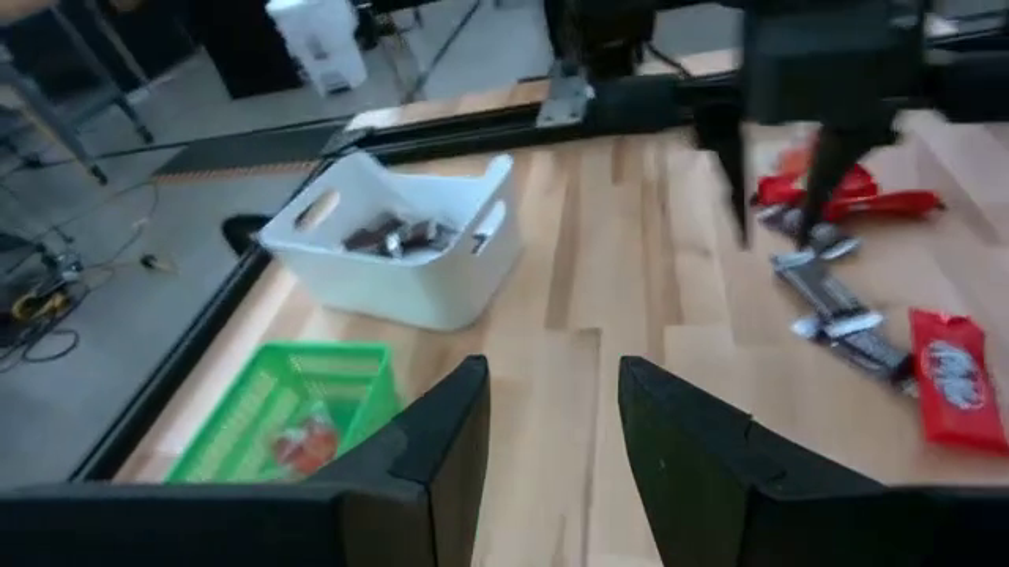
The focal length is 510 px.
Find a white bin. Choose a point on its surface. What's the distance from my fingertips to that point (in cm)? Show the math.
Where the fingertips would meet: at (556, 377), depth ≈ 11.0 cm
White bin: at (429, 290), depth ≈ 36.6 cm
Ahead = object depth - fingertip depth = 36.6 - 11.0 = 25.6 cm
Right of the fingertips ≈ -6.7 cm
Down from the fingertips ≈ -1.7 cm
Distance = √(ahead² + right² + down²) = √(25.6² + (-6.7)² + (-1.7)²) = 26.5 cm
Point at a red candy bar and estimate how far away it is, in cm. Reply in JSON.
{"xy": [962, 418], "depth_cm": 25.3}
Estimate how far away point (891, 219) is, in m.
0.374
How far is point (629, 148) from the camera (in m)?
0.535
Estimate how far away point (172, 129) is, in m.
3.914
